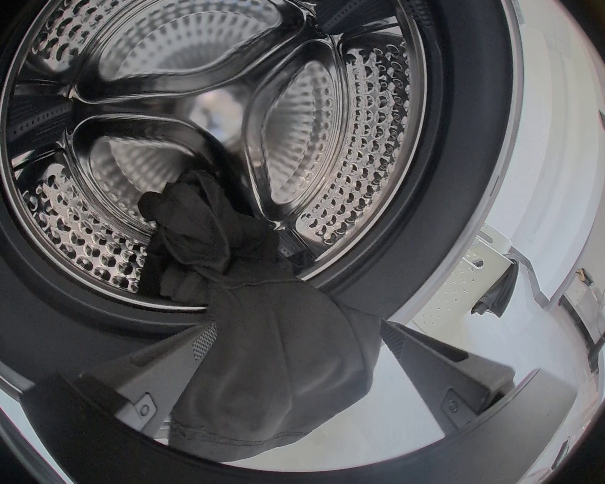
depth gap pixel x=388, y=142 vs pixel x=417, y=139 (inches)	4.4
closer to viewer pixel x=375, y=227 vs pixel x=430, y=321	pixel x=375, y=227
depth of pixel x=195, y=301 (inches)	4.5
pixel x=374, y=127 z-depth (inches)	10.0
distance from camera to pixel x=346, y=100 (inches)	10.8
